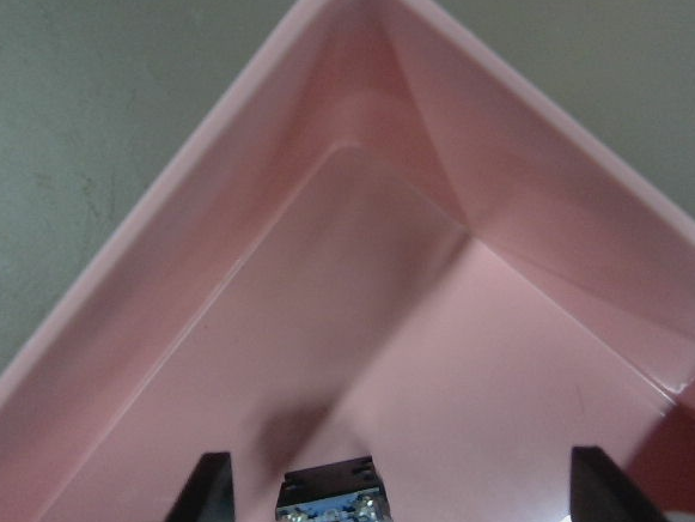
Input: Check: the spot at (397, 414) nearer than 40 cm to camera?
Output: yes
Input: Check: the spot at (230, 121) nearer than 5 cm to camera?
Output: no
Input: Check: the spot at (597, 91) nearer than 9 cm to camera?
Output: no
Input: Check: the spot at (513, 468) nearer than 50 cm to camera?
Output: yes
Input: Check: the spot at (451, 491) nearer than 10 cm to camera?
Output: no
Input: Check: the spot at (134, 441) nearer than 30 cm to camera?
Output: yes
